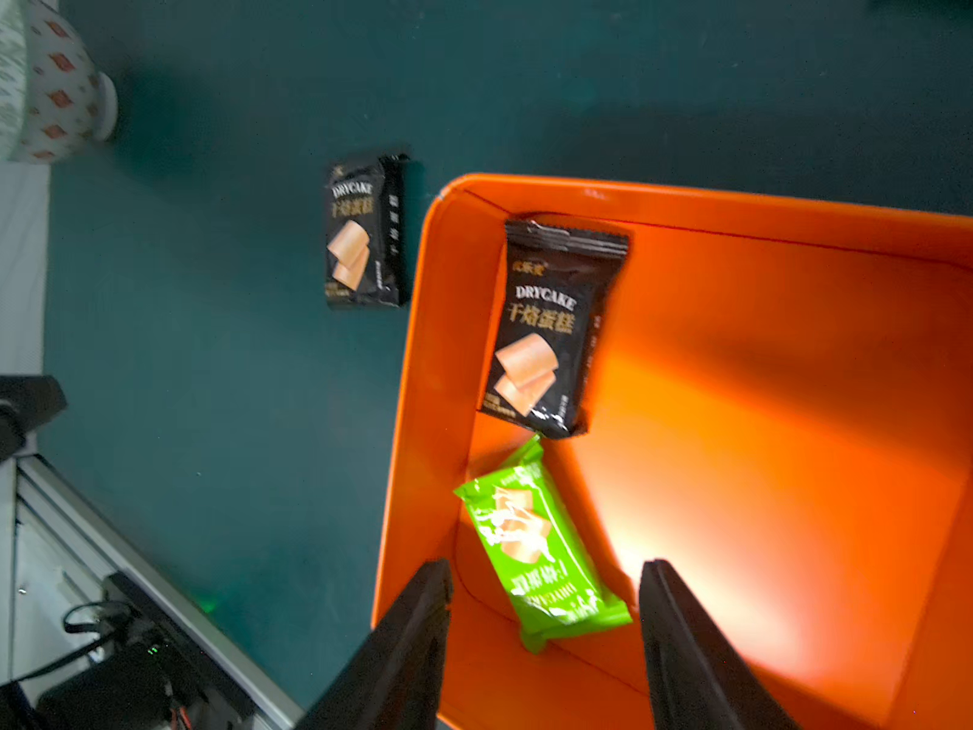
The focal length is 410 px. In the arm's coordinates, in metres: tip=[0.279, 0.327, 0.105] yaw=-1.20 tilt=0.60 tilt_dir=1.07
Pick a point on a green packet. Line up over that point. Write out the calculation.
Green packet: pixel (565, 604)
Going straight down, the gripper lands at: (614, 481)
Offset right in the picture: about -0.018 m
Offset up in the picture: about -0.049 m
Picture right, in the arm's axes = (cos(yaw), sin(yaw)) = (cos(-1.20), sin(-1.20)) = (0.362, -0.932)
Picture up, in the arm's axes = (-sin(yaw), cos(yaw)) = (0.932, 0.362)
Move = offset right * picture right + offset up * picture up = -0.018 * (0.362, -0.932) + (-0.049) * (0.932, 0.362) = (-0.052, -0.001) m
New position = tip + move = (0.279, 0.327) + (-0.052, -0.001) = (0.227, 0.326) m
Distance to move = sqrt((-0.052)^2 + (-0.001)^2) = 0.052 m
Lined up before the move (within 0.02 m)? 0.052 >= 0.02, so no
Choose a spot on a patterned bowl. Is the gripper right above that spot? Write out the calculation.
Patterned bowl: pixel (42, 56)
Going straight down, the gripper lands at: (614, 481)
Offset right in the picture: about -0.364 m
Offset up in the picture: about 0.232 m
Picture right, in the arm's axes = (cos(yaw), sin(yaw)) = (cos(-1.20), sin(-1.20)) = (0.362, -0.932)
Picture up, in the arm's axes = (-sin(yaw), cos(yaw)) = (0.932, 0.362)
Move = offset right * picture right + offset up * picture up = -0.364 * (0.362, -0.932) + 0.232 * (0.932, 0.362) = (0.084, 0.423) m
New position = tip + move = (0.279, 0.327) + (0.084, 0.423) = (0.363, 0.750) m
Distance to move = sqrt(0.084^2 + 0.423^2) = 0.431 m
Lined up (within 0.02 m)? 0.431 >= 0.02, so no
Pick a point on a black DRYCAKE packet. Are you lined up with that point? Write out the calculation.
Black DRYCAKE packet: pixel (366, 184)
Going straight down, the gripper lands at: (614, 481)
Offset right in the picture: about -0.124 m
Offset up in the picture: about 0.133 m
Picture right, in the arm's axes = (cos(yaw), sin(yaw)) = (cos(-1.20), sin(-1.20)) = (0.362, -0.932)
Picture up, in the arm's axes = (-sin(yaw), cos(yaw)) = (0.932, 0.362)
Move = offset right * picture right + offset up * picture up = -0.124 * (0.362, -0.932) + 0.133 * (0.932, 0.362) = (0.079, 0.164) m
New position = tip + move = (0.279, 0.327) + (0.079, 0.164) = (0.358, 0.491) m
Distance to move = sqrt(0.079^2 + 0.164^2) = 0.182 m
Lined up (within 0.02 m)? 0.182 >= 0.02, so no
